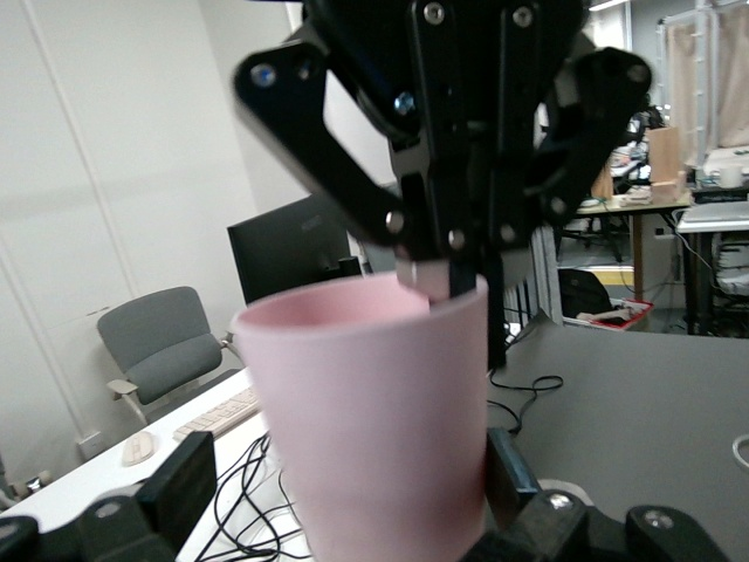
Q: in the end effector's frame, how should the end effector translate to align with the cup at (370, 375)? In metres, please.
Answer:
0.009 metres to the right and 0.046 metres up, then it's aligned.
Work out how far the cup at (370, 375) is from the camera's viewpoint. In metres, please.
Answer:
It's about 0.107 metres away.
